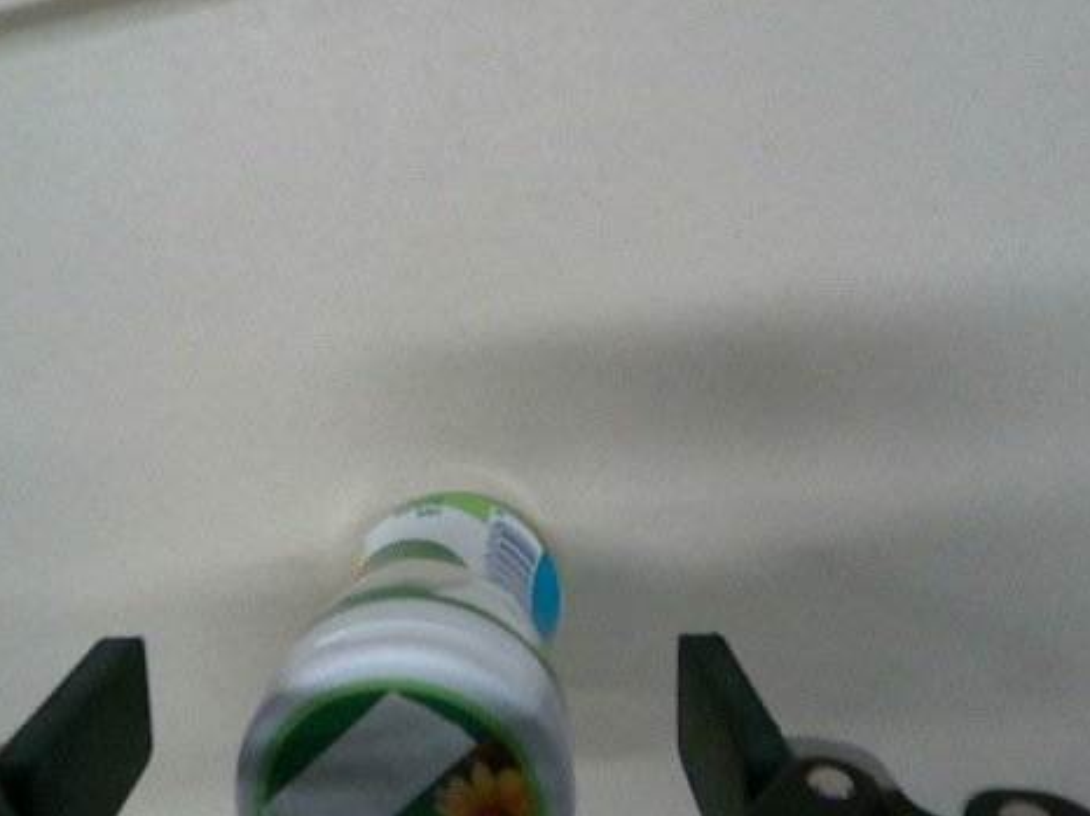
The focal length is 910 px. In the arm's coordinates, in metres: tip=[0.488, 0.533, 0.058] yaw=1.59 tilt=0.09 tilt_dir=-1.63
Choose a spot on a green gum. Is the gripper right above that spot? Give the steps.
Green gum: at (417, 742)
Going straight down, the gripper lands at: (417, 642)
Gap right in the image ≈ 0.003 m
Gap up in the image ≈ -0.005 m
Image right, in the arm's axes = (cos(yaw), sin(yaw)) = (cos(1.59), sin(1.59)) = (-0.019, 1.000)
Image up, in the arm's axes = (-sin(yaw), cos(yaw)) = (-1.000, -0.019)
Move = gap right · image right + gap up · image up = 0.003 · (-0.019, 1.000) + (-0.005) · (-1.000, -0.019) = (0.005, 0.003) m
Target = tip + move = (0.488, 0.533) + (0.005, 0.003) = (0.493, 0.536) m
Length of the move = √(0.005² + 0.003²) = 0.006 m
Lined up (within 0.02 m)? 0.006 < 0.02, so yes
